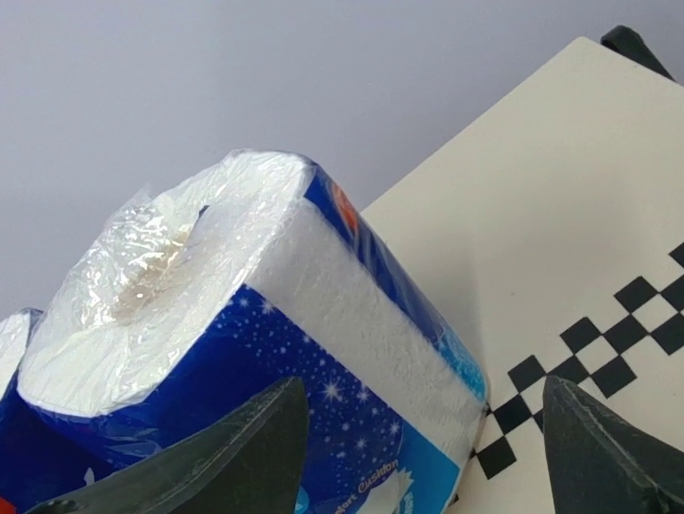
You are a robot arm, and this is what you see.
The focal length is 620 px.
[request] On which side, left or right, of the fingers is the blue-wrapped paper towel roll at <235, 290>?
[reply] Left
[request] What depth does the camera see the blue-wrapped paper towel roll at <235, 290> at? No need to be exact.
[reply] 14 centimeters
